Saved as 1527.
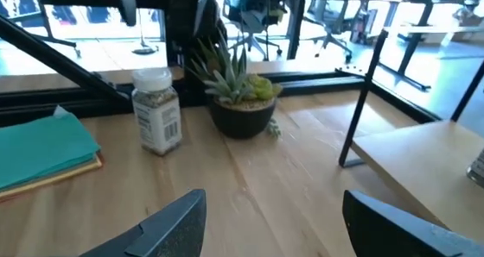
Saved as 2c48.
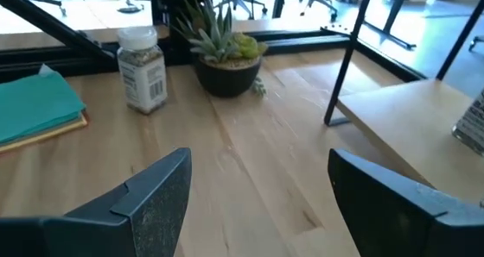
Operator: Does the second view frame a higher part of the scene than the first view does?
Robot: no
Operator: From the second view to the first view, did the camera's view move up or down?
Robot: up
